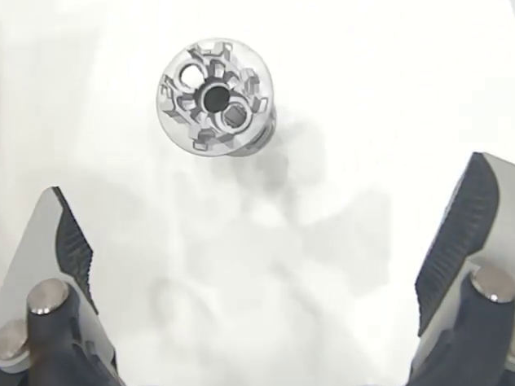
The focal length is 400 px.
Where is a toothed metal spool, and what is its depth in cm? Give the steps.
Position in the image: (214, 98)
Edges: (156, 99), (273, 96)
Size in pixels = √((273 − 156)² + (99 − 96)²) = 117 px
Actual size ≈ 5.8 cm
Depth = focal length × actual size / size in pixels = 400 × 5.8 / 117 = 19.8 cm
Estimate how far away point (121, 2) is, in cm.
26.7
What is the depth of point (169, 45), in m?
0.257
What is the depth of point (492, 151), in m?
0.216
